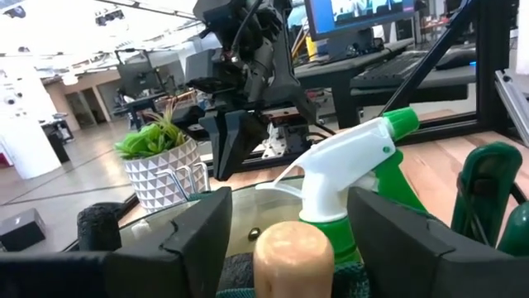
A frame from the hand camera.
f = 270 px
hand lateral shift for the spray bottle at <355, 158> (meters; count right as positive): 0.040
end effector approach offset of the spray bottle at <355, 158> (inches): 1.7
